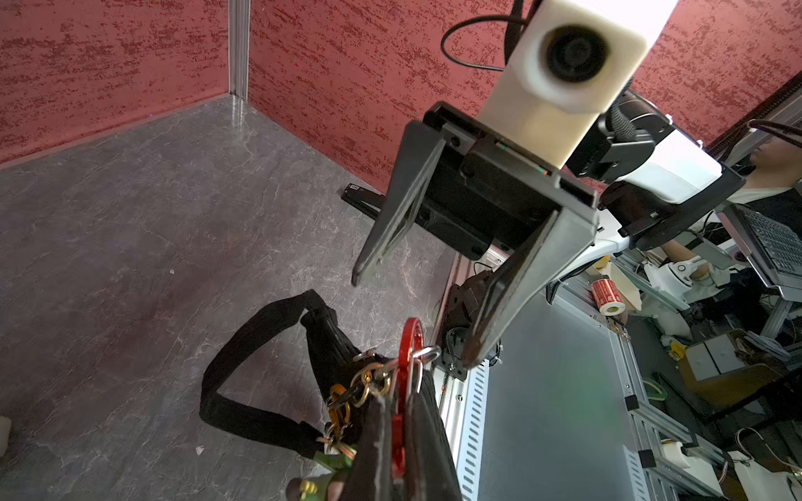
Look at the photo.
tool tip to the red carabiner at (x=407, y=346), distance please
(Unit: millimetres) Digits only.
19
